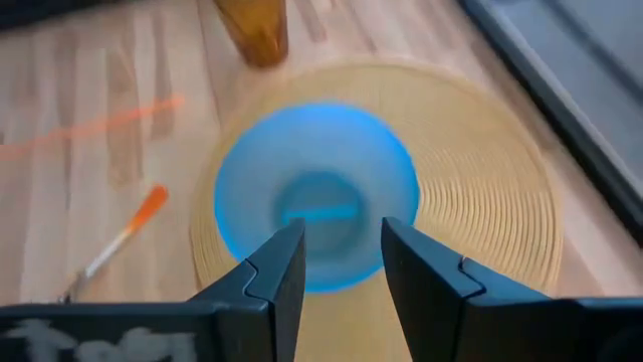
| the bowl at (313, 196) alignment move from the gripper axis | 1.8 cm left, then 8.2 cm down |
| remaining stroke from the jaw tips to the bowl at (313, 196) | 22.1 cm |
